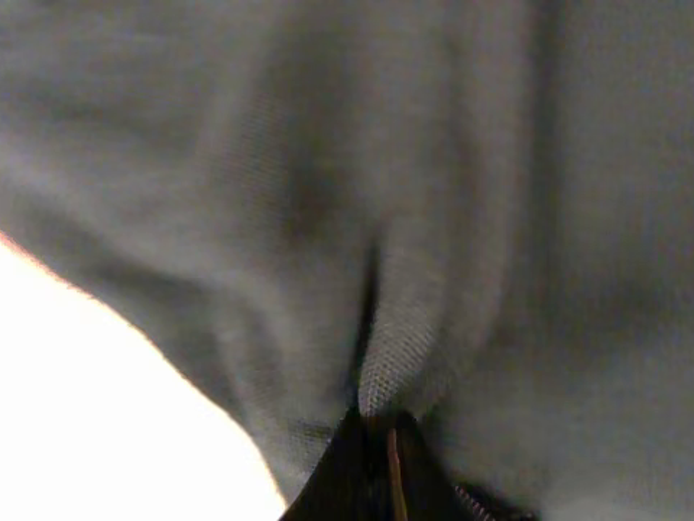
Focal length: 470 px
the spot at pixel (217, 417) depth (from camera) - 0.134 meters
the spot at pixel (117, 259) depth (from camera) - 0.138 meters
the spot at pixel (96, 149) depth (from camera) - 0.138 meters
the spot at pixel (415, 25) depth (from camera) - 0.102 meters
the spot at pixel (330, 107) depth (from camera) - 0.113 meters
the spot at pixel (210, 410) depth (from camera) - 0.135 meters
